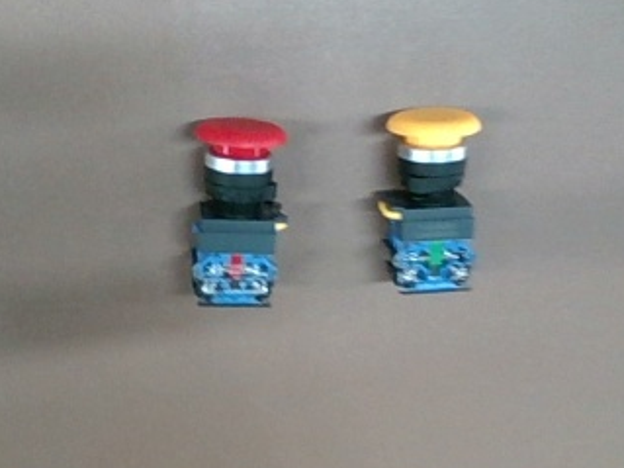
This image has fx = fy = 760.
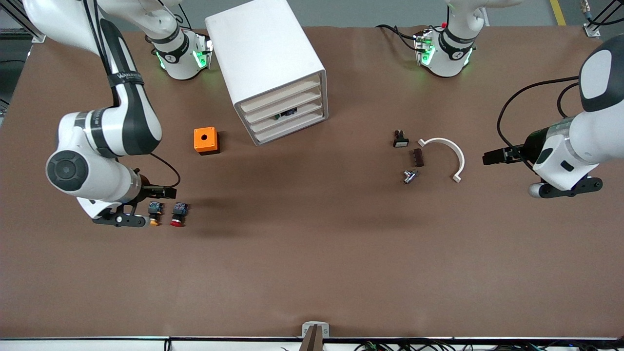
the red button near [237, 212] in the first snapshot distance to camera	321 millimetres
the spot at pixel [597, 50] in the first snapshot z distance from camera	346 millimetres
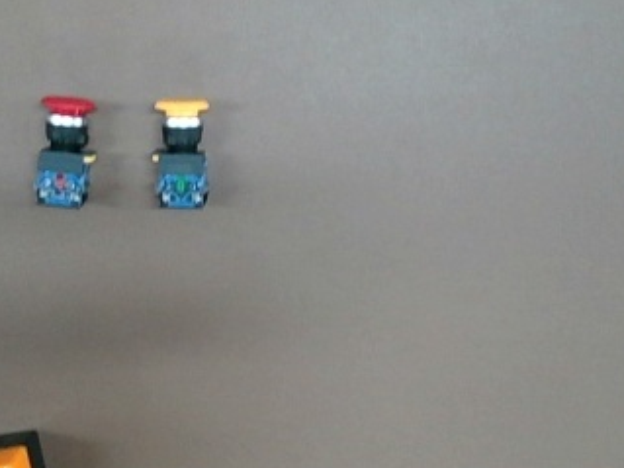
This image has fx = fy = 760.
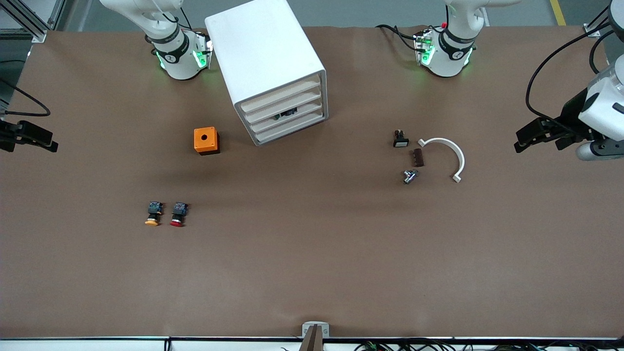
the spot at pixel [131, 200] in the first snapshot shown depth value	337 millimetres
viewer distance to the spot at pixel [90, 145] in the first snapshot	327 millimetres
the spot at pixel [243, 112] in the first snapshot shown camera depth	333 millimetres
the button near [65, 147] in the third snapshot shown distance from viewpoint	540 millimetres
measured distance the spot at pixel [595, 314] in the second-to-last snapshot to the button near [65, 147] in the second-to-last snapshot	428 millimetres
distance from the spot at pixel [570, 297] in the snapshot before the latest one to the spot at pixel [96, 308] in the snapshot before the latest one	372 millimetres
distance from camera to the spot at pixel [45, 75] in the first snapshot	316 millimetres
